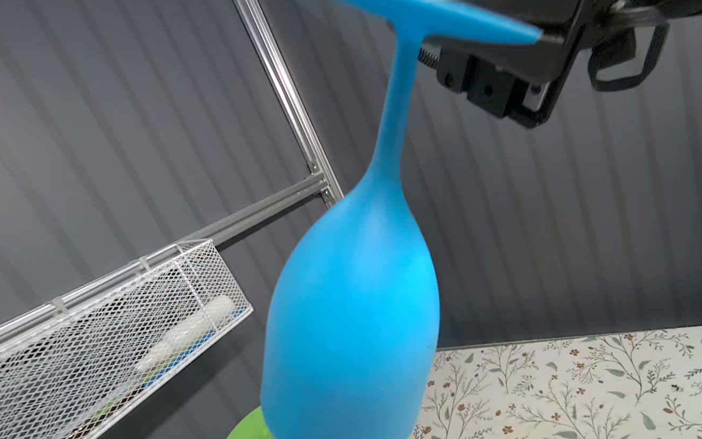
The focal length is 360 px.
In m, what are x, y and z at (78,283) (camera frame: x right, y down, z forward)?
(-0.330, 0.077, 0.499)

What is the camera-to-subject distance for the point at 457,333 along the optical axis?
33.55 inches

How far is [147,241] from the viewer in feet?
1.872

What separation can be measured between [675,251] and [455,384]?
46.4cm

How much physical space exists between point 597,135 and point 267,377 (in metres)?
0.636

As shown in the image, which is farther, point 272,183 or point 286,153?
point 286,153

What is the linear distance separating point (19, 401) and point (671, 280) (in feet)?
2.961

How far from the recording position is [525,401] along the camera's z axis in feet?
1.826

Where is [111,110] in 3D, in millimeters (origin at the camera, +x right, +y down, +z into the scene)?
(-327, -137, 583)

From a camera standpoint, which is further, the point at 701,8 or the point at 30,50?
the point at 30,50

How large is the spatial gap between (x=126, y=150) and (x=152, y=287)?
23.5 cm

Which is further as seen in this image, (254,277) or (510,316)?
(510,316)

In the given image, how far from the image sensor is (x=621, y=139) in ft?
1.785

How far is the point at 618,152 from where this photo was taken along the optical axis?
55.1cm

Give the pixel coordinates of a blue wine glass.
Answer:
[356, 338]

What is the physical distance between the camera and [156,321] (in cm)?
45.6

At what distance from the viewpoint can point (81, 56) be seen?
57.4 cm

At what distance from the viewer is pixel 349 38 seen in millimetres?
742
